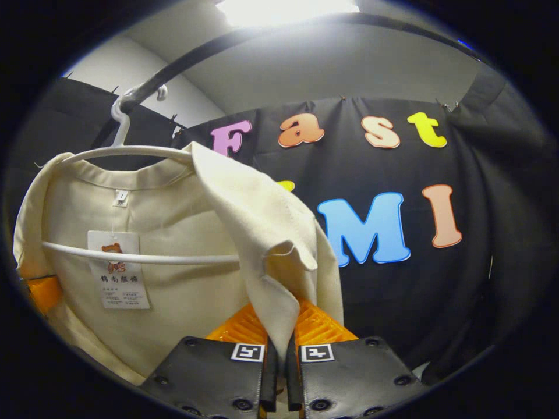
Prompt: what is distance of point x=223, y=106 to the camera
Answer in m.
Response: About 2.356 meters from the camera.

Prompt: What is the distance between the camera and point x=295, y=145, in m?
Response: 0.834 meters or so.

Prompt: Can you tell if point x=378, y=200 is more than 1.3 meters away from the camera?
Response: no

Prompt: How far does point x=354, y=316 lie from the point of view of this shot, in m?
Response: Roughly 0.556 meters.

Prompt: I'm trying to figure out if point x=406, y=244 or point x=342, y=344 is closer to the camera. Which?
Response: That's point x=342, y=344.

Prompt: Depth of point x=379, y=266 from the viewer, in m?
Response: 0.589 meters or so.

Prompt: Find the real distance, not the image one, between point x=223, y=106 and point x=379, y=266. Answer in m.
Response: That's roughly 2.953 meters.

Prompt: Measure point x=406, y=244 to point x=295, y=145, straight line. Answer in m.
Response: That's roughly 0.685 meters.

